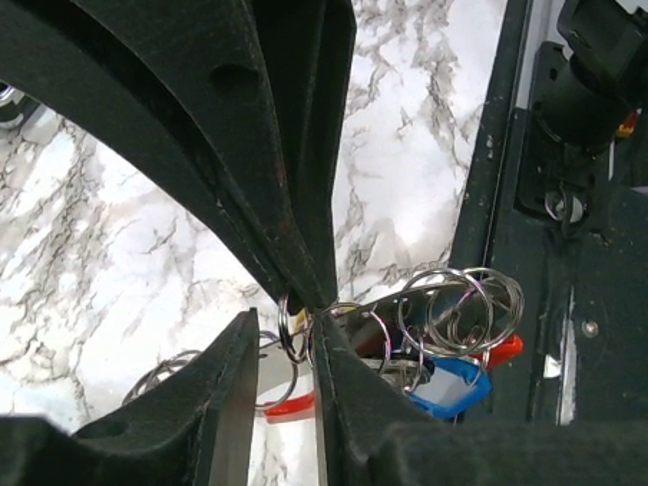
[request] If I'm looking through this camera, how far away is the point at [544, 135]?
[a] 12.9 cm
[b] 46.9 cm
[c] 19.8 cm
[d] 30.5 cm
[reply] [b] 46.9 cm
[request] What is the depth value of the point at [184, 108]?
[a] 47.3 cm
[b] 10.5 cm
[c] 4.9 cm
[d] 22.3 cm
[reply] [b] 10.5 cm
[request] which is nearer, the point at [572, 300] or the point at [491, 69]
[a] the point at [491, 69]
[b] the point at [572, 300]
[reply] [b] the point at [572, 300]
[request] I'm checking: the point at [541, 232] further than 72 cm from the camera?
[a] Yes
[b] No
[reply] [b] No
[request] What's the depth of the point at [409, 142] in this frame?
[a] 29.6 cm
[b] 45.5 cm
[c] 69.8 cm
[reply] [b] 45.5 cm
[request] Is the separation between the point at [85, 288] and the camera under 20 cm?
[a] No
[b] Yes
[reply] [a] No
